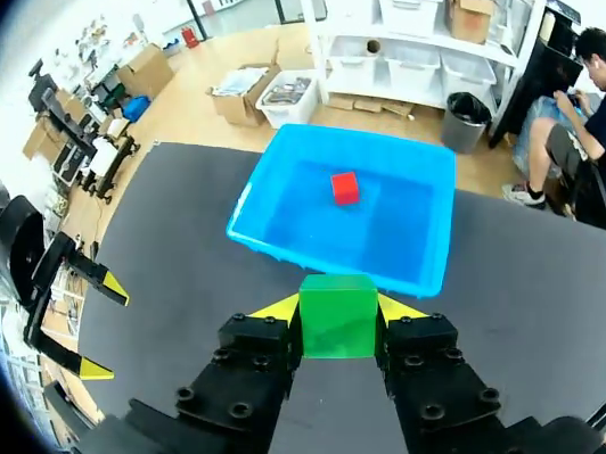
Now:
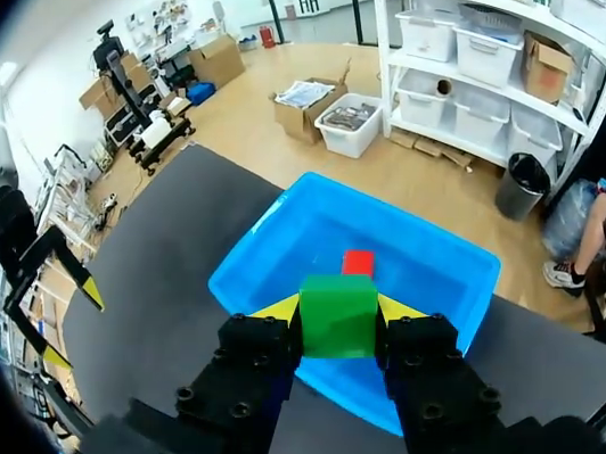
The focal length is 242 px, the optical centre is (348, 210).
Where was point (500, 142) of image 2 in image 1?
[436, 86]
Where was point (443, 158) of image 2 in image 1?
[384, 112]
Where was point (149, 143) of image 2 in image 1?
[100, 172]
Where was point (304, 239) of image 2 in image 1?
[293, 183]
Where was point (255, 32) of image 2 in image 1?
[177, 35]
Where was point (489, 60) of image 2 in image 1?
[413, 15]
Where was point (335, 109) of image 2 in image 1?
[272, 89]
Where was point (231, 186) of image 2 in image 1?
[211, 164]
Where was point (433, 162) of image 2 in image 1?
[375, 117]
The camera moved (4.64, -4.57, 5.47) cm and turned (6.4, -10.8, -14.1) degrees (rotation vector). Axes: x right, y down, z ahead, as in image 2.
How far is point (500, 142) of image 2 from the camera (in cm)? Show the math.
Match in image 1: (436, 86)
Lens distortion: too large to triangulate
Estimated depth ≈ 108.7 cm
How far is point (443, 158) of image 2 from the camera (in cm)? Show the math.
Match in image 1: (384, 112)
Lens distortion: too large to triangulate
Estimated depth ≈ 131.8 cm
